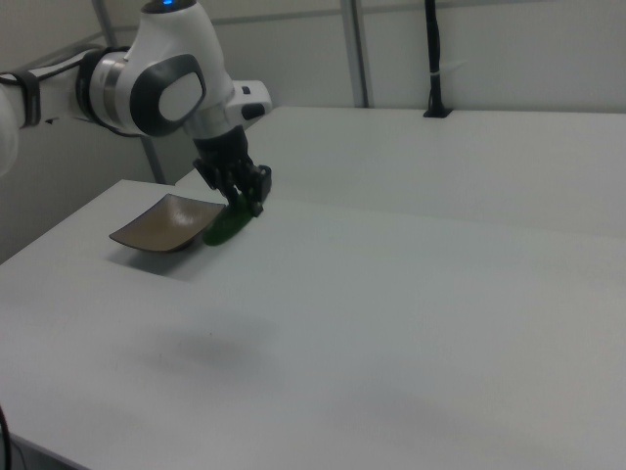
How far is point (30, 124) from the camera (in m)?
0.701
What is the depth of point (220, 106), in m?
0.800
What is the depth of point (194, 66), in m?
0.731
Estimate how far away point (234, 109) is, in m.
0.812
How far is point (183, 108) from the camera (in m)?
0.728
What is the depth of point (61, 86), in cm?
72.5
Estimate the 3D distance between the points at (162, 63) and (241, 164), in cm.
21.5
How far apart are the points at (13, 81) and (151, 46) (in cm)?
15.8
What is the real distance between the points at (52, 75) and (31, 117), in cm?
5.9
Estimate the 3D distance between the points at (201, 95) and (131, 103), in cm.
9.3
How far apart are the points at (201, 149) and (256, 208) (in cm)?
14.2
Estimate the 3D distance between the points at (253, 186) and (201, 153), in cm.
10.9
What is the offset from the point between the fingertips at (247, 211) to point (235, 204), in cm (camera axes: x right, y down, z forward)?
-2.1, -1.1, 0.0
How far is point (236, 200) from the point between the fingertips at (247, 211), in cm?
2.6
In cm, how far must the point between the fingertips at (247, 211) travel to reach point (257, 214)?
2.8
